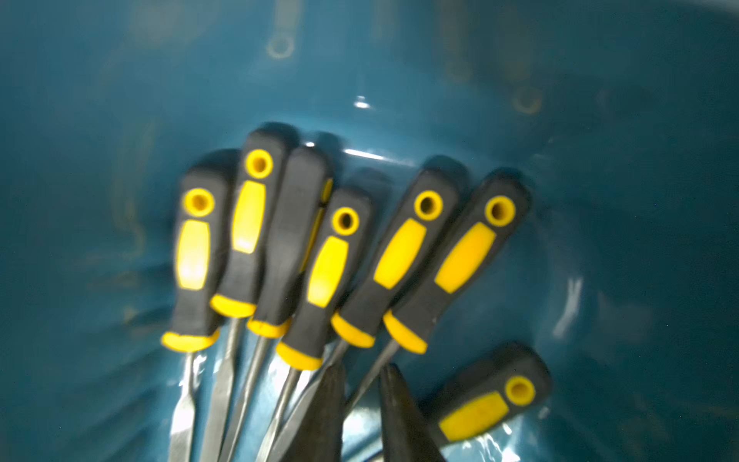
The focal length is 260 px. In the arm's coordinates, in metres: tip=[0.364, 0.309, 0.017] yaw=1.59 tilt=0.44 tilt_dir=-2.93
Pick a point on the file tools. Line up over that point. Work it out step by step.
File tools: pixel (328, 275)
Where the gripper would land: (363, 377)
Gap right in the picture ≈ -0.011 m
Gap up in the picture ≈ 0.037 m
Picture right, in the arm's axes = (cos(yaw), sin(yaw)) = (cos(1.59), sin(1.59)) = (-0.019, 1.000)
Picture up, in the arm's axes = (-sin(yaw), cos(yaw)) = (-1.000, -0.019)
Move = gap right × picture right + gap up × picture up = -0.011 × (-0.019, 1.000) + 0.037 × (-1.000, -0.019) = (-0.037, -0.012) m
New position = tip + move = (0.364, 0.309) + (-0.037, -0.012) = (0.327, 0.297) m
Length of the move = √((-0.037)² + (-0.012)²) = 0.039 m
Lined up already (within 0.02 m)? 0.039 ≥ 0.02, so no
